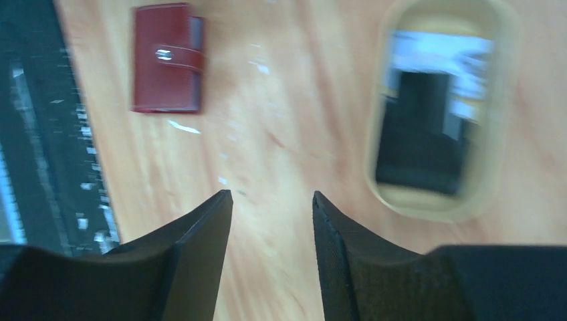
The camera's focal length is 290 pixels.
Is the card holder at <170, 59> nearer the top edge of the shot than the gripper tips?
yes
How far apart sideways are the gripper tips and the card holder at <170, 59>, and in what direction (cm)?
left: 10.5
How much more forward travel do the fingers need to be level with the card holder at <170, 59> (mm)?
177
